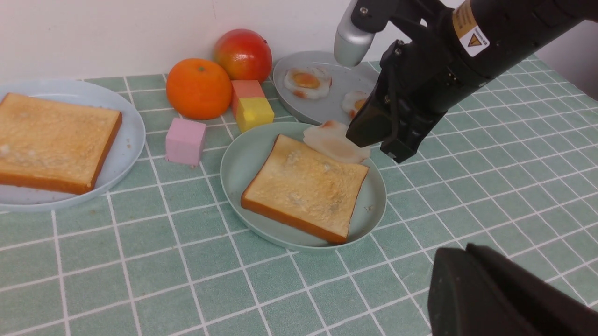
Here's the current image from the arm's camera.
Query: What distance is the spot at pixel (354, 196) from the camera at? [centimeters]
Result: 45.8
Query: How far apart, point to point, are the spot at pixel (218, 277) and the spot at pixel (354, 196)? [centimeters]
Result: 16.6
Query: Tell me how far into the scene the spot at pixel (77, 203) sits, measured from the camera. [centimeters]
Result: 40.9
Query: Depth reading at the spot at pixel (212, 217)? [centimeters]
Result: 43.8
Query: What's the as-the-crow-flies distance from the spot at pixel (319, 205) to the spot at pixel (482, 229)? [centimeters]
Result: 22.8
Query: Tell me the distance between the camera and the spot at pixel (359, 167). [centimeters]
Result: 48.5
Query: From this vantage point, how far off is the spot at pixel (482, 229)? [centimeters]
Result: 52.7
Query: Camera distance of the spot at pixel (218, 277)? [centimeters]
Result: 39.3
